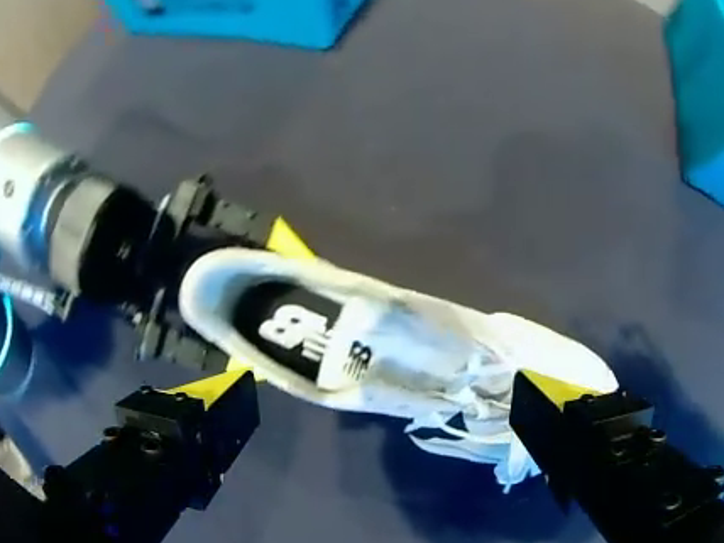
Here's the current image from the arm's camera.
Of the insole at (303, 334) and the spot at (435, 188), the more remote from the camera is the spot at (435, 188).
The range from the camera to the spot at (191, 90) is 33 cm.
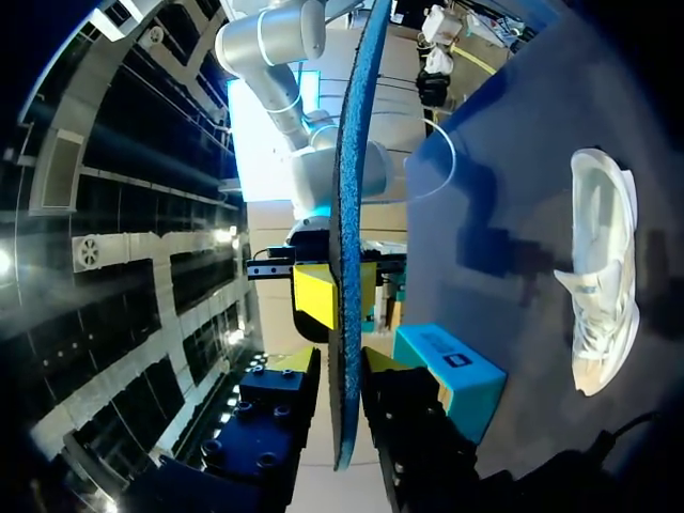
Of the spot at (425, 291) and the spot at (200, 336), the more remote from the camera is the spot at (200, 336).
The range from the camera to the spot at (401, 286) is 181 cm.
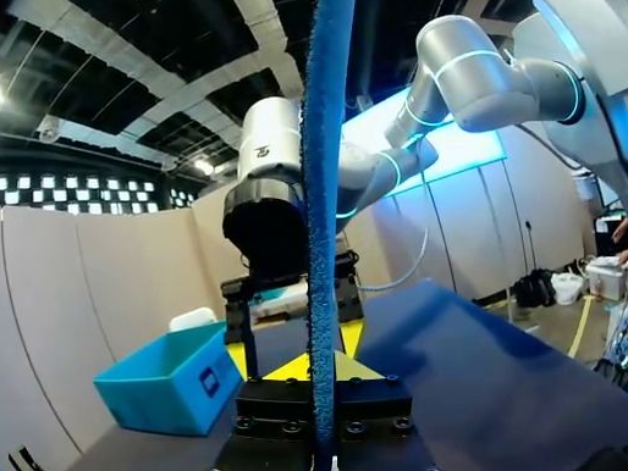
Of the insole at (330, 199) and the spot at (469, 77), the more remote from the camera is the spot at (469, 77).
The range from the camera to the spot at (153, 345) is 64 cm.
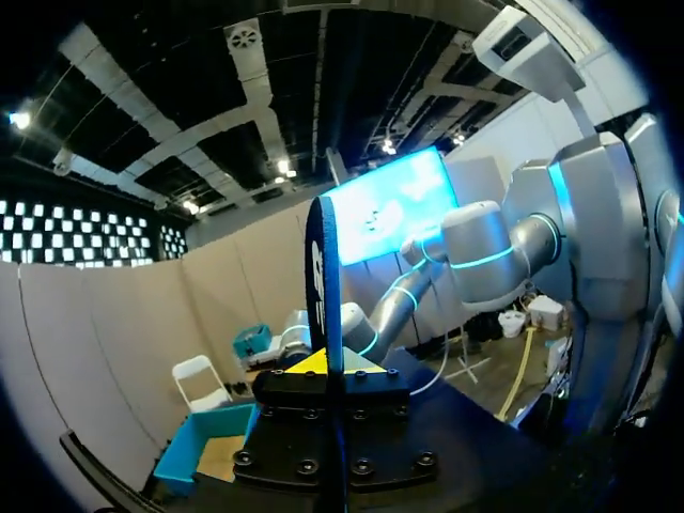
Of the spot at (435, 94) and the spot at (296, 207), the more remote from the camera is the spot at (435, 94).
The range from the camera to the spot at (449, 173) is 212 cm.
